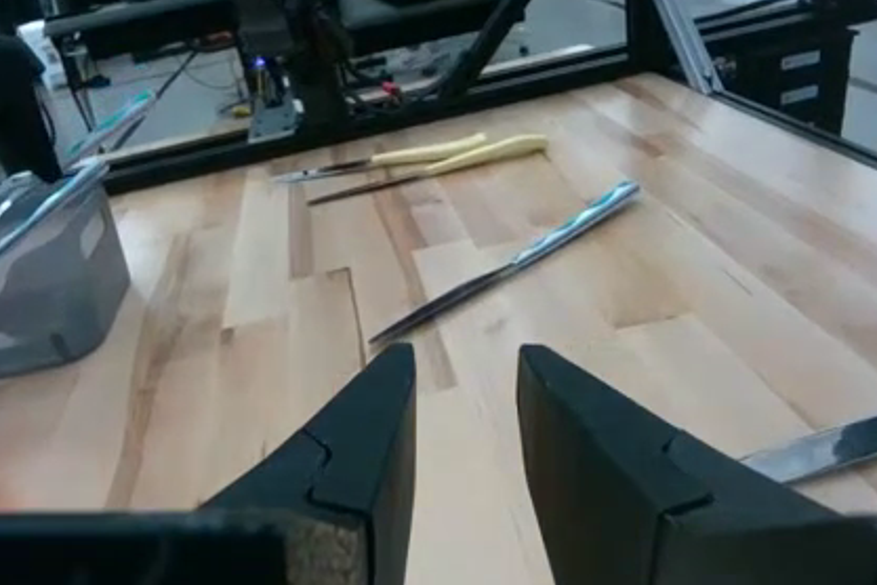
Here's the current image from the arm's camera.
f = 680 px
Suppose a robot must pull the knife seen at (823, 453), not push it, so it lines up with the image centre. Which side of the knife seen at (823, 453) should the gripper hold, left or right?
A. left
B. right
A

Sweeping left in the camera image, does the gripper travel away from or toward the knife seen at (823, 453)?
A. toward
B. away from
B

